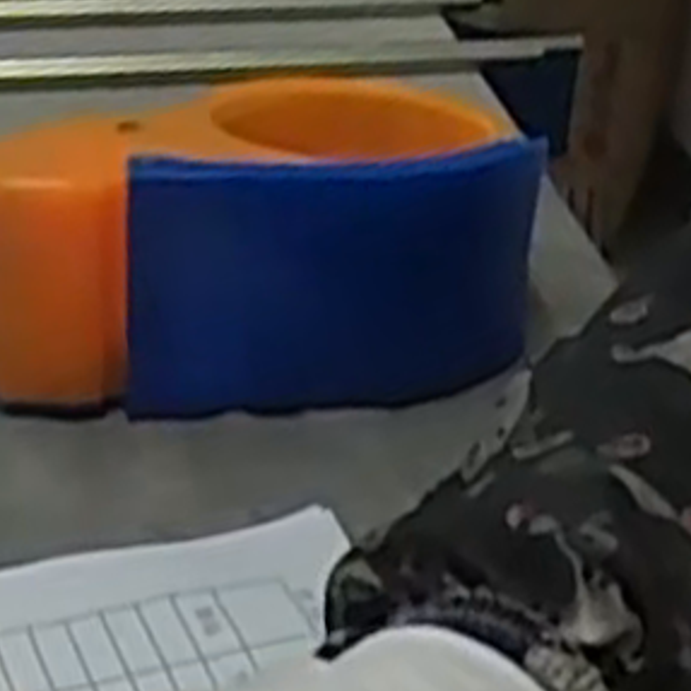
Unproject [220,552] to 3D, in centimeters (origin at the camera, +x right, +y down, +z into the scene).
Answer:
(-2.6, 4.2, 36.1)

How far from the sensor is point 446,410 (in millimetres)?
420

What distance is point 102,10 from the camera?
67.7 cm

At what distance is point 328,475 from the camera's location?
401mm

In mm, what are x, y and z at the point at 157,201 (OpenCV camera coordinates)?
(-42, -32, 397)

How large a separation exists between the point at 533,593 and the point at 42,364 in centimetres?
18.1

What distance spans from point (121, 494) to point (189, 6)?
0.336 m

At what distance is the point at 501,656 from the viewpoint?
24.2 centimetres

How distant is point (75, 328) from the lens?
401 mm

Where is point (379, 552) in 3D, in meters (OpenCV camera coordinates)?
(0.005, 0.032, 0.274)

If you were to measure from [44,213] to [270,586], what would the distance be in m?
0.099

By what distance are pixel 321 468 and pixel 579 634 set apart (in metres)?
0.159

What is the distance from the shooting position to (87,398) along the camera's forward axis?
41.1 cm

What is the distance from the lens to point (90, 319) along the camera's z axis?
40.1cm

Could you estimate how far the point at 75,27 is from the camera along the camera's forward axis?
661 mm

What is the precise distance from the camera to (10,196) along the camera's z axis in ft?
1.268
